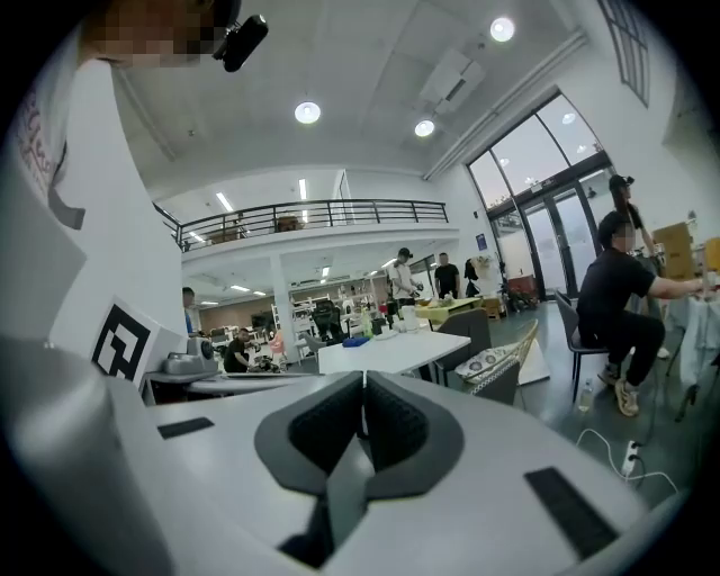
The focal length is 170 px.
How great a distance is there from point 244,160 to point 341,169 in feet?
8.85

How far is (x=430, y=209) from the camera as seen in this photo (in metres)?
4.92

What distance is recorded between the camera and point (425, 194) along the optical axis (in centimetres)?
499.5

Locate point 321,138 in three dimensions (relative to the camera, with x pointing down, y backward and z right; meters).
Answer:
(-4.044, -3.595, -1.149)

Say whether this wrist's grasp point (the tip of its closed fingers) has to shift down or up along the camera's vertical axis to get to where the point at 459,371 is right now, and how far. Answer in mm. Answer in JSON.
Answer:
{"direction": "down", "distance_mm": 436}

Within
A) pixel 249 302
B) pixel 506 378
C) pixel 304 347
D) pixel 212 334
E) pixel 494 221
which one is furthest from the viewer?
pixel 249 302

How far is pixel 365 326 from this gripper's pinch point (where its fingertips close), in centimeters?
110.8

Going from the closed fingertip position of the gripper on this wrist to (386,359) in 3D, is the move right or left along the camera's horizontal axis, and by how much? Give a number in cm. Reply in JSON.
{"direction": "right", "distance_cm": 11.0}

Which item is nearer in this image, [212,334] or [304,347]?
[304,347]

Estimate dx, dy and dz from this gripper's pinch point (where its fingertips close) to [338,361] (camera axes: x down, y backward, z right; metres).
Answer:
(0.327, -0.737, -0.129)

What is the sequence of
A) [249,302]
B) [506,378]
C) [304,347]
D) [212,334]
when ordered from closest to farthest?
[506,378] → [304,347] → [212,334] → [249,302]

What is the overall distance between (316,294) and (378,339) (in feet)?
16.16

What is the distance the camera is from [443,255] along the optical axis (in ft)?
11.33

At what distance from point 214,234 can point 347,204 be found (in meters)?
3.52

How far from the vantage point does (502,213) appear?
11.614 ft

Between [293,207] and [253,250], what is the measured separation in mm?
1683

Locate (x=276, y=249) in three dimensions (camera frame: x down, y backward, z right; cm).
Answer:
(-86.6, -336.0, -189.0)

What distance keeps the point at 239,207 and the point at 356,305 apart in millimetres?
5580

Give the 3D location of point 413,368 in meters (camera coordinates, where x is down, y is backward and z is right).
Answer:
(0.307, -0.610, 0.192)

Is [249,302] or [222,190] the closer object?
[222,190]

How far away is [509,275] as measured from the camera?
370.6cm

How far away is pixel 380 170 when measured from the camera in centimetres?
455.6

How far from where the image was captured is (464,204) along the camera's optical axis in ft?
14.32

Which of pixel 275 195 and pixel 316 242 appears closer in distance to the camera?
pixel 316 242

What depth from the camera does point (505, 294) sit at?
3.10 m

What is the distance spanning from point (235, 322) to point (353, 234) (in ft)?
19.99

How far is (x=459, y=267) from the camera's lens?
16.409 feet
